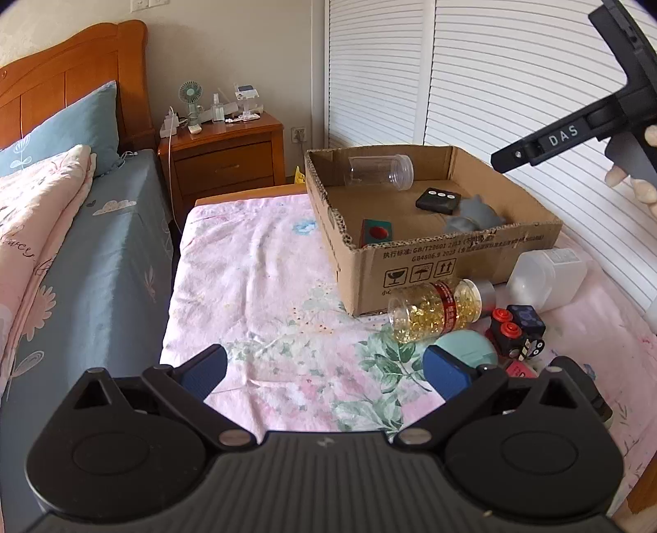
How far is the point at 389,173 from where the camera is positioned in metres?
0.41

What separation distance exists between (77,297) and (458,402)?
56.7 centimetres

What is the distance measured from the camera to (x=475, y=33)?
47.7 cm

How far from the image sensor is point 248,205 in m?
0.42

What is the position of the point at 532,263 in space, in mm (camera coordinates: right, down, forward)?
(193, -12, 239)

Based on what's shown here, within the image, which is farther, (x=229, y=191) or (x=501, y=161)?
(x=229, y=191)

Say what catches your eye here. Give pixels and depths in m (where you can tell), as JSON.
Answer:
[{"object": "wooden nightstand", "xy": [226, 160], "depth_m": 1.027}, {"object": "black timer", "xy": [439, 200], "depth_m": 0.380}, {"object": "white bottle", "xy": [546, 273], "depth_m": 0.225}, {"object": "clear jar", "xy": [380, 170]}, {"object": "teal round case", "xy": [466, 349], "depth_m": 0.215}, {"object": "cardboard box", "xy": [452, 263], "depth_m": 0.248}]

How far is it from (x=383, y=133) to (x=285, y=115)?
60.5 cm

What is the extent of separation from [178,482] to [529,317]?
27.5 centimetres

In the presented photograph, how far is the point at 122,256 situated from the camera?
493 millimetres

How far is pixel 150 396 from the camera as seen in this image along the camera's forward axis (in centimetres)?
7.8

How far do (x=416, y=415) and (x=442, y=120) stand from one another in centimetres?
77.1

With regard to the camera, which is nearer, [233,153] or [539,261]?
[539,261]

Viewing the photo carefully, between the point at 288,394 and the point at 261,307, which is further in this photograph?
the point at 261,307

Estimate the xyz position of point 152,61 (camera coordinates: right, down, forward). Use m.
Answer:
(-0.744, -0.923, 0.916)

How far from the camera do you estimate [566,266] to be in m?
0.23

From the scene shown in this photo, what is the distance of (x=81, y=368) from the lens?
300 mm

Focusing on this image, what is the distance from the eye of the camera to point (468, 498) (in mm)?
39
